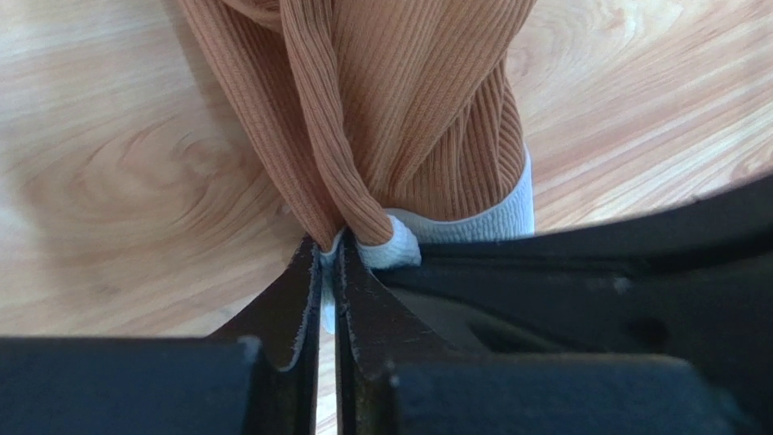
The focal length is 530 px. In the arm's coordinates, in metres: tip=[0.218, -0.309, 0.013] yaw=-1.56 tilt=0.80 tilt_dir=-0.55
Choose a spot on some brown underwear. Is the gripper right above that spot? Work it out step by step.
Brown underwear: at (390, 62)
Spot straight below the gripper: (318, 238)
Offset right in the image ≈ 0.004 m
Offset up in the image ≈ 0.051 m
Image right, in the arm's axes = (cos(yaw), sin(yaw)) = (cos(-1.56), sin(-1.56)) = (0.011, -1.000)
Image up, in the arm's axes = (-sin(yaw), cos(yaw)) = (1.000, 0.011)
Move = offset right * image right + offset up * image up = 0.004 * (0.011, -1.000) + 0.051 * (1.000, 0.011) = (0.051, -0.003) m
Target = tip + move = (0.218, -0.309) + (0.051, -0.003) = (0.269, -0.312) m
Distance to move = sqrt(0.051^2 + (-0.003)^2) = 0.051 m
Lined up (within 0.02 m)? 0.051 >= 0.02, so no
